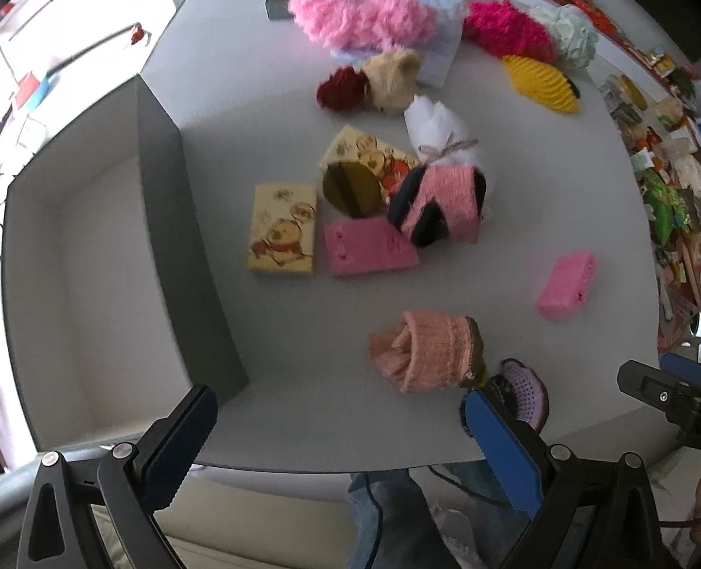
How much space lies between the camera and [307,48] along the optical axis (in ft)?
1.009

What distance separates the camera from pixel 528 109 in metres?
0.317

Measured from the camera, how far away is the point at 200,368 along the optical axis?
0.192 metres

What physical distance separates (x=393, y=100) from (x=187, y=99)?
257 mm

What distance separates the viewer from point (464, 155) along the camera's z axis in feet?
0.789

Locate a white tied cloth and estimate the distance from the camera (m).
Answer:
(443, 137), 0.241 m

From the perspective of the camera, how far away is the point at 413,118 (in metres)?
0.246

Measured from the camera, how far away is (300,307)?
10.66 inches

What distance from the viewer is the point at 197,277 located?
0.239 m

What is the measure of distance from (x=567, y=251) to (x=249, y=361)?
380 millimetres

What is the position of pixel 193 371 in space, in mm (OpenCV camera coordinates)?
(-108, 59, 180)

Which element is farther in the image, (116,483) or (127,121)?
(127,121)

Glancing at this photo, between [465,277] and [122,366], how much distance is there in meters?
0.378

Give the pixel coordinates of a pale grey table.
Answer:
(288, 382)

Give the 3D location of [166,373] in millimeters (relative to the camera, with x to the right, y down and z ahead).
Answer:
(-188, 89, 254)

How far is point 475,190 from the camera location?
0.209 meters

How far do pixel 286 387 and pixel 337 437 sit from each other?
6.9 cm

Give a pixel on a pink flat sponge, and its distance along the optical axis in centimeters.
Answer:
(368, 246), 26.8 centimeters

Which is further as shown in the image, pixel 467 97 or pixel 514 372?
pixel 467 97

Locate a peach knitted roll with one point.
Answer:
[427,352]

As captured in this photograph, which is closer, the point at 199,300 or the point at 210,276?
the point at 199,300

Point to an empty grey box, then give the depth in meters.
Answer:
(94, 271), 0.257 meters
